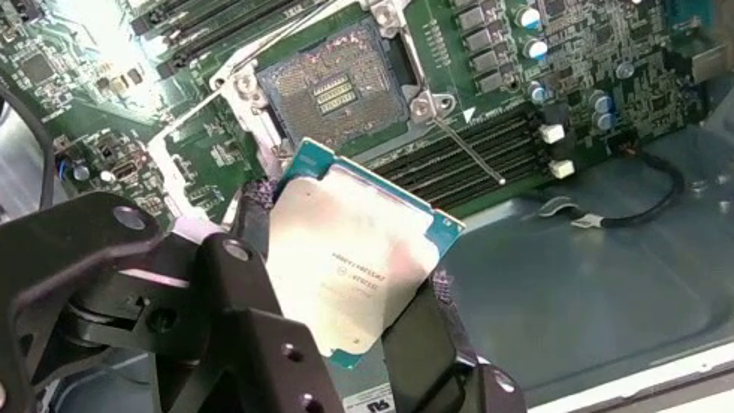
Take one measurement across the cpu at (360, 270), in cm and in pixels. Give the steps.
Actual span ~ 4.2 cm
Endpoints: (270, 218), (410, 299)
Apparent span = sqrt((410 - 270)**2 + (299 - 218)**2) = 162 px
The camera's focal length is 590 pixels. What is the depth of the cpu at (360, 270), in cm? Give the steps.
Distance from the camera = focal length * actual span / apparent span = 590 * 4.2 / 162 = 15.3 cm
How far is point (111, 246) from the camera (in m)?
0.10
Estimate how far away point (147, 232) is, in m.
0.10
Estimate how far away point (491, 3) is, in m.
0.26
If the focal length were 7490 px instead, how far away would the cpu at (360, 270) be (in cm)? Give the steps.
Distance from the camera = focal length * actual span / apparent span = 7490 * 4.2 / 162 = 194.2 cm
